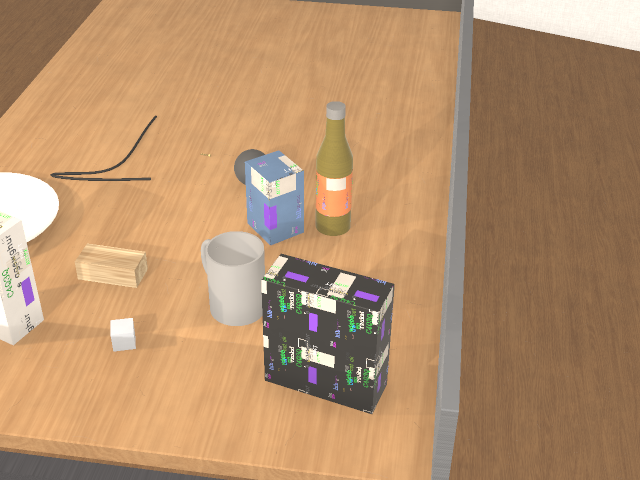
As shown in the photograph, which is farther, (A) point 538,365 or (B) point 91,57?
(A) point 538,365

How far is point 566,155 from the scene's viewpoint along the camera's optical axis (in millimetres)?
3448

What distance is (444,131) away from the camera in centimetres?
183.9

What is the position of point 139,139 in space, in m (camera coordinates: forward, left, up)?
(1.792, 0.351, 0.195)

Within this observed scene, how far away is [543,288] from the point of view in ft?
9.269

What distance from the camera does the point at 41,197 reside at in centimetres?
161.1

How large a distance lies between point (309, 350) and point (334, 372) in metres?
0.045

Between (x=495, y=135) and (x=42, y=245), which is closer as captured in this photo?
(x=42, y=245)

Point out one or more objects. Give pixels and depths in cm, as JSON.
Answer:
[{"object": "box", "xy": [275, 197], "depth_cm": 148.1}]

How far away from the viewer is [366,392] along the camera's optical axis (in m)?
1.215

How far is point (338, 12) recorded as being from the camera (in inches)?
90.70

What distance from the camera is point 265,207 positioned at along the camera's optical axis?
4.914 ft

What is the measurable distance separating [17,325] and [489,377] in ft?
4.963

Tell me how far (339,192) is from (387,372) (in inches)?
14.13

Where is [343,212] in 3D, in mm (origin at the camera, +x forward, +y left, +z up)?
(1532, -39, 46)

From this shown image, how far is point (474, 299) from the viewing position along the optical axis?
278.0 cm

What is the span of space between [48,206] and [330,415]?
0.664m

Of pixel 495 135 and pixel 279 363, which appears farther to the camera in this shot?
pixel 495 135
